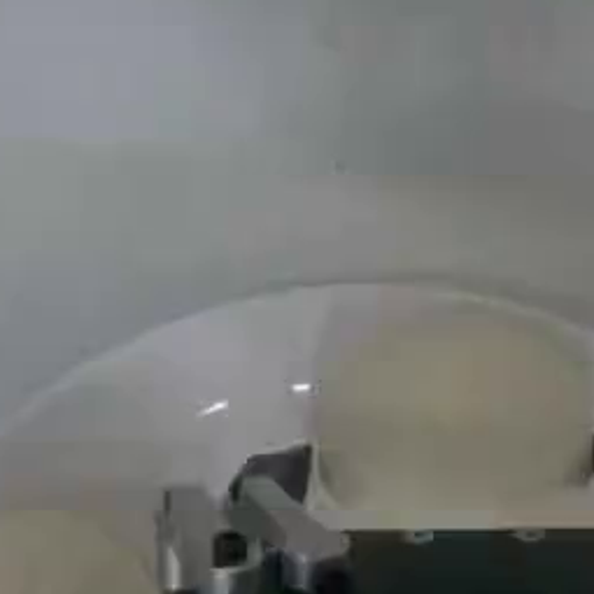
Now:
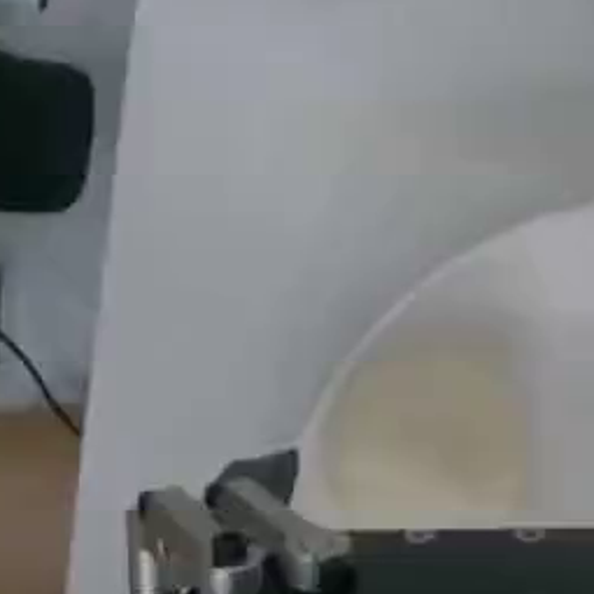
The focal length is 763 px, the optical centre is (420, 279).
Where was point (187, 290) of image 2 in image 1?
out of view
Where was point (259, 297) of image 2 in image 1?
out of view
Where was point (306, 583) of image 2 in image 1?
on the gripper
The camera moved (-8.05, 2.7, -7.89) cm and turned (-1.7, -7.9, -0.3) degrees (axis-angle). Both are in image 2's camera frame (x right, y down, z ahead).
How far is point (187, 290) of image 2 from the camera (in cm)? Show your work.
Same point in image 1: out of view, so can't triangulate
Depth by eye ≈ 32.6 cm
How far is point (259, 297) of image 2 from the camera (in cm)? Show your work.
Same point in image 1: out of view, so can't triangulate
Depth by eye ≈ 32.5 cm
